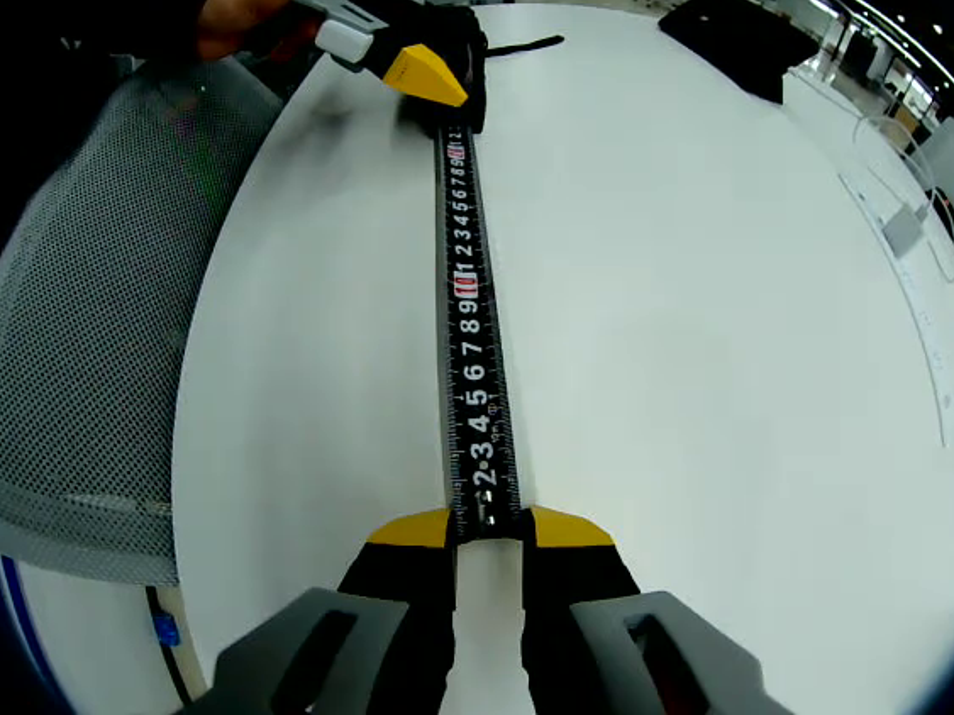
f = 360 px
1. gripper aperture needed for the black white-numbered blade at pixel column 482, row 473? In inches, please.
0.9 in
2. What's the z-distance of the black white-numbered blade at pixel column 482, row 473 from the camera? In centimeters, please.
11.1 cm
